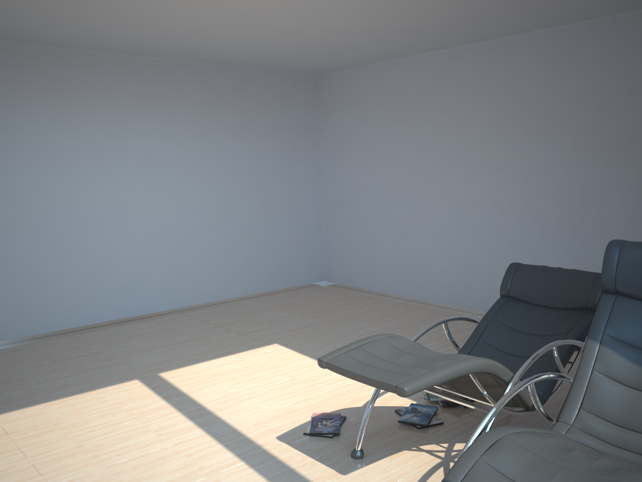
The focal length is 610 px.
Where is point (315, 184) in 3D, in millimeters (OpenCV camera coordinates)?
(-76, -787, 8455)

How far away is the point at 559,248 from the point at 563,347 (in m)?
2.52

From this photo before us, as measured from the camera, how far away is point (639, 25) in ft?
16.9

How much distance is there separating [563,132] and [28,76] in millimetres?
5228

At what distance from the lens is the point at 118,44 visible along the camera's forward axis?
20.0ft

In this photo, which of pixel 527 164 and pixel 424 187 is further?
pixel 424 187

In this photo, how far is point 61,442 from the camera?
12.5 ft

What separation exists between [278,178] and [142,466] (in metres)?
5.05

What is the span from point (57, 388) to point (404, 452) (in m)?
2.84

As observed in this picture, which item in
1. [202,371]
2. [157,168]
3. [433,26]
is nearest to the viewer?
[202,371]

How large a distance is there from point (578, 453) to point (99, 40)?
546 centimetres

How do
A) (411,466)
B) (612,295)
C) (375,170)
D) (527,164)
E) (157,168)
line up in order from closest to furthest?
(612,295), (411,466), (527,164), (157,168), (375,170)

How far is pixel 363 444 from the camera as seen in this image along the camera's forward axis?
3.66m

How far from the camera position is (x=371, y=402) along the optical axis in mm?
3550

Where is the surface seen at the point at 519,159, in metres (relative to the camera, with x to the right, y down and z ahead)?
(2.02, -0.83, 6.13)

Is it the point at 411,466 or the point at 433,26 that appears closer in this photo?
the point at 411,466

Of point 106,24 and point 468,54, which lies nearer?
point 106,24

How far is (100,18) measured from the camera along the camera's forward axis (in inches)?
198

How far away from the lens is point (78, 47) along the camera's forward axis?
6178mm

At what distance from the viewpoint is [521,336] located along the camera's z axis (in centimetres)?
389

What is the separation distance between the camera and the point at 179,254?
7.18 metres

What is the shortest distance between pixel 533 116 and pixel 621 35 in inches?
41.3

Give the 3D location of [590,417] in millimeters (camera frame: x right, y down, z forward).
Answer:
(1279, 837, 2863)
